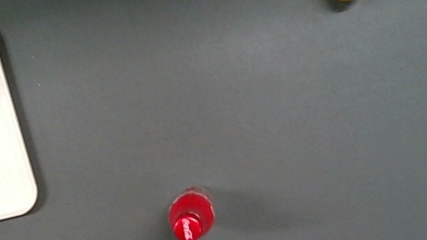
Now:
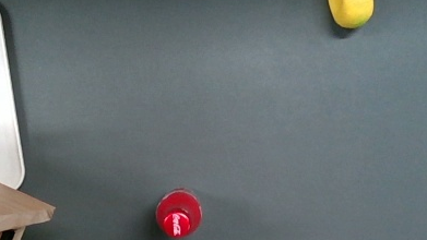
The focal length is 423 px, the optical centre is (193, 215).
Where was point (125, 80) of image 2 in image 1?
[123, 85]
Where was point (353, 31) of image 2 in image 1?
[351, 2]
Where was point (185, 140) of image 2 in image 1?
[190, 138]
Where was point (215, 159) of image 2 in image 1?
[223, 154]
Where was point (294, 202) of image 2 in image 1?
[309, 187]
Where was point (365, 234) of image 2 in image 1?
[387, 211]
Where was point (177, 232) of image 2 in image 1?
[189, 237]
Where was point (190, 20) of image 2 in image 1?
[181, 15]
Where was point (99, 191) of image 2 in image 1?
[112, 199]
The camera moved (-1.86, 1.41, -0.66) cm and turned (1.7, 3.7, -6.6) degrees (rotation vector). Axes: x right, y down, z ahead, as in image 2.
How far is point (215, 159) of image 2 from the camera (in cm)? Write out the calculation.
Match in image 1: (223, 154)
Lens distortion: small
Without the rotation = (223, 154) rotated by (-1.7, -3.7, 6.6) degrees = (202, 169)
Disparity in x = 202 - 215 = -13 px
Pixels from centre = 202 - 193 = 9 px
Depth = (focal length * move right - pixels from centre * move ahead) / disparity = (423 * (-1.86) - 9 * (-0.66)) / (-13) = (-786.78 - (-5.94)) / (-13) = -780.84 / (-13) = 60.1 cm
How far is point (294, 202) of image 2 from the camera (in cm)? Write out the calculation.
Match in image 1: (309, 187)
Lens distortion: small
Without the rotation = (309, 187) rotated by (-1.7, -3.7, 6.6) degrees = (282, 212)
Disparity in x = 282 - 294 = -12 px
Pixels from centre = 282 - 193 = 89 px
Depth = (focal length * move right - pixels from centre * move ahead) / disparity = (423 * (-1.86) - 89 * (-0.66)) / (-12) = (-786.78 - (-58.74)) / (-12) = -728.04 / (-12) = 60.7 cm
